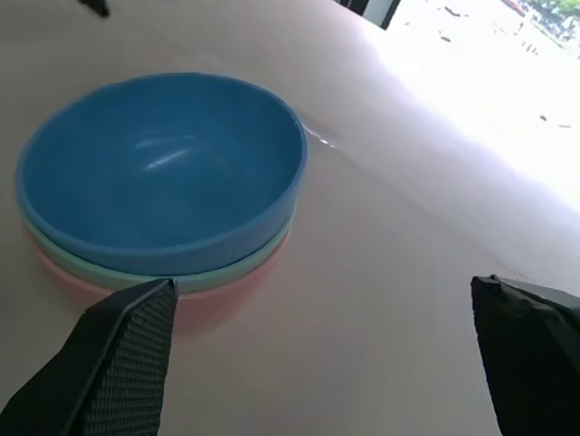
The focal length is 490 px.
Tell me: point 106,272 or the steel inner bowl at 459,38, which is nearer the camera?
There isn't a steel inner bowl in this view.
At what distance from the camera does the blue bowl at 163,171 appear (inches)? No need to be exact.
12 inches
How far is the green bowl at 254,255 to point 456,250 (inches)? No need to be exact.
9 inches
